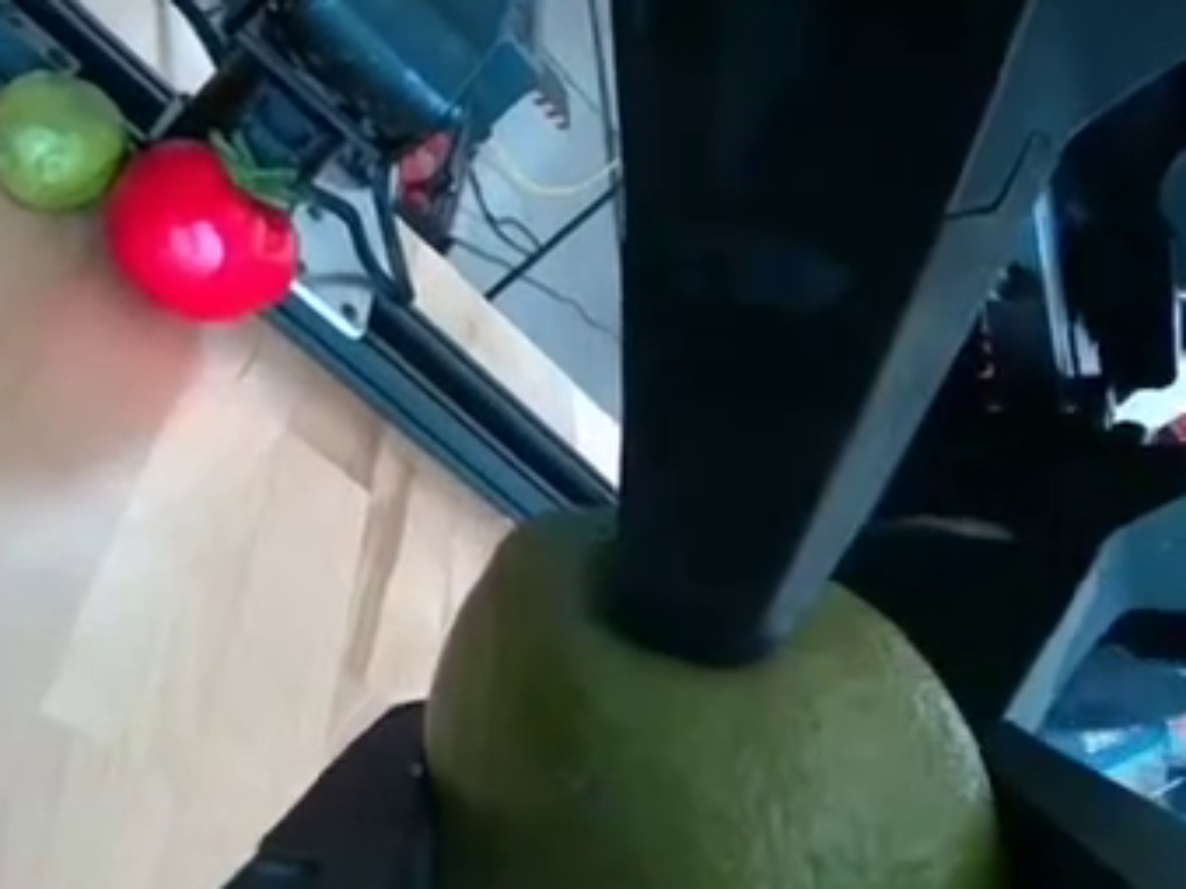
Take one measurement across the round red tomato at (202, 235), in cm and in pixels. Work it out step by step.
Physical span ≈ 5.5 cm
Edge pixels: (149, 297), (240, 191)
Apparent span = √((240 - 149)² + (297 - 191)²) = 140 px
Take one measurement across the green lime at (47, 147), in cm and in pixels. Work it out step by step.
Physical span ≈ 5.0 cm
Edge pixels: (21, 202), (80, 83)
Apparent span = √((80 - 21)² + (202 - 83)²) = 133 px
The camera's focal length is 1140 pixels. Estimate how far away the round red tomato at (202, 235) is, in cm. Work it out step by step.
Depth = focal length × physical span / apparent span = 1140 × 5.5 / 140 = 44.8 cm
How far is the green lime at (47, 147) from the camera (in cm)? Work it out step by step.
Depth = focal length × physical span / apparent span = 1140 × 5.0 / 133 = 42.9 cm
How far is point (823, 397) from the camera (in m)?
0.082
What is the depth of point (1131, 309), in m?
0.146
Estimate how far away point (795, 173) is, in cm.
8.3
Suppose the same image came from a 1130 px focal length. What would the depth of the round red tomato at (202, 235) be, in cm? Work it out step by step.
Depth = focal length × physical span / apparent span = 1130 × 5.5 / 140 = 44.4 cm
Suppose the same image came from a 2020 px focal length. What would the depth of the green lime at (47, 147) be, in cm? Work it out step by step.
Depth = focal length × physical span / apparent span = 2020 × 5.0 / 133 = 75.9 cm
